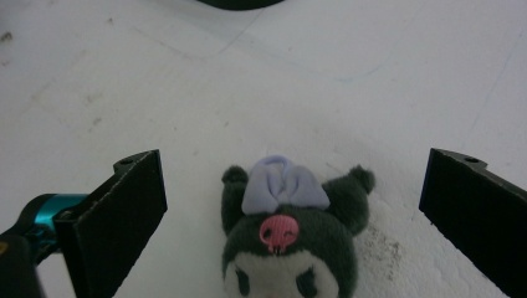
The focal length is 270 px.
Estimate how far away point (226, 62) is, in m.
0.244
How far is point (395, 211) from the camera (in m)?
0.161
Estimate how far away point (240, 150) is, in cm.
20.1
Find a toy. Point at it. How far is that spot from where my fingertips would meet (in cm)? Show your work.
Where the fingertips would meet: at (284, 164), depth ~ 11.2 cm
Toy: at (293, 219), depth ~ 12.4 cm
Ahead = object depth - fingertip depth = 12.4 - 11.2 = 1.2 cm
Right of the fingertips ~ 0.5 cm
Down from the fingertips ~ 2.6 cm
Distance = sqrt(ahead**2 + right**2 + down**2) = sqrt(1.2**2 + 0.5**2 + 2.6**2) = 2.9 cm
